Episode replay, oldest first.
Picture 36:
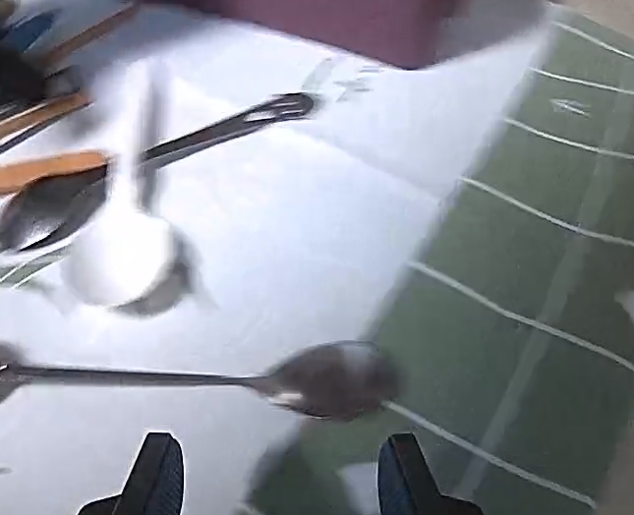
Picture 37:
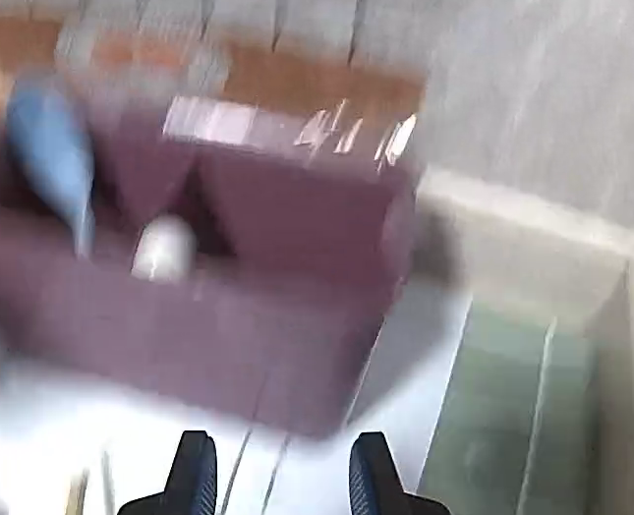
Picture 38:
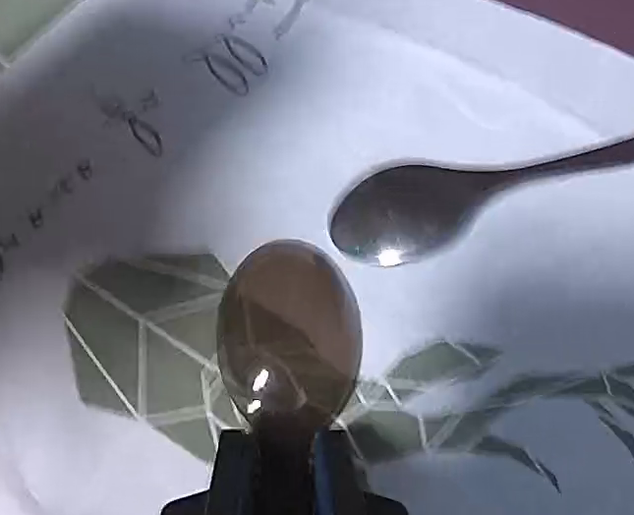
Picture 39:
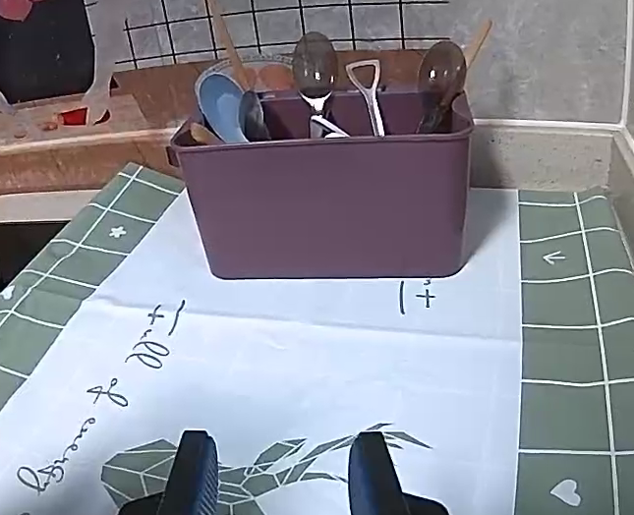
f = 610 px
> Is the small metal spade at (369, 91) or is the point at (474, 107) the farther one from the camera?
The point at (474, 107)
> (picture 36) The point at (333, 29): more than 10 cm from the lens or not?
Yes
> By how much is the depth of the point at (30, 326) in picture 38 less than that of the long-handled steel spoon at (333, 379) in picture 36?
3.0 cm
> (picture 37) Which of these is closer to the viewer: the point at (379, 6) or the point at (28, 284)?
The point at (28, 284)
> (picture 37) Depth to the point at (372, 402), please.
29.2 cm
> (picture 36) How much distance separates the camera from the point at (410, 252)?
20.2 cm
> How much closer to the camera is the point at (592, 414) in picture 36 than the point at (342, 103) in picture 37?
15.4 cm
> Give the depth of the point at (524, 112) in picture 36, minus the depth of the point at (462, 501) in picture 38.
13.0 cm
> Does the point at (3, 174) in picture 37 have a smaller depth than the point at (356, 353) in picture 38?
No
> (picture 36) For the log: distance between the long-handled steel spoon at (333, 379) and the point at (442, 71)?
16.4 cm
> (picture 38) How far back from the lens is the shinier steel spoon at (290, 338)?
14.0 cm
